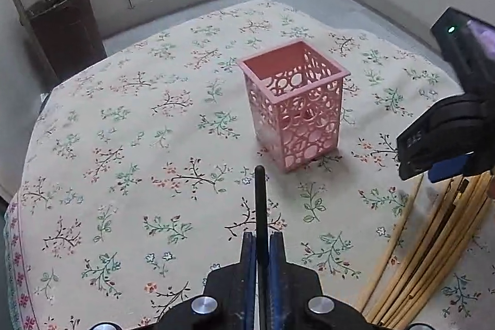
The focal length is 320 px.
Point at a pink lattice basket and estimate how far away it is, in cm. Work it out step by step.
Position in the image: (307, 132)
Endpoints: (286, 45), (317, 156)
Apparent size = √((317 - 286)² + (156 - 45)²) = 115 px
True size ≈ 11.9 cm
Distance = focal length · true size / apparent size = 320 · 11.9 / 115 = 33.1 cm
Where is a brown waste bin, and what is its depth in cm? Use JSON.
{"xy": [63, 23], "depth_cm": 76.6}
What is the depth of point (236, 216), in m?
0.305
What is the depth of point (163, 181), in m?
0.336
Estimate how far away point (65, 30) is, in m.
0.787
